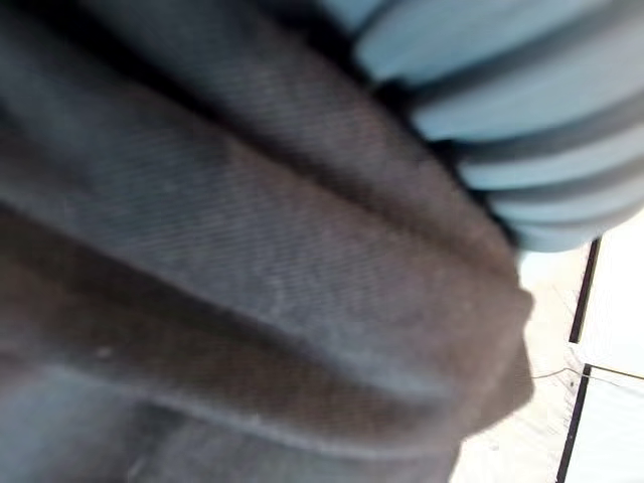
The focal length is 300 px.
* **pixel (333,127) camera range:** 51 mm
* **pixel (234,213) depth (from camera):** 50 mm
* **pixel (406,86) z distance from camera:** 53 mm
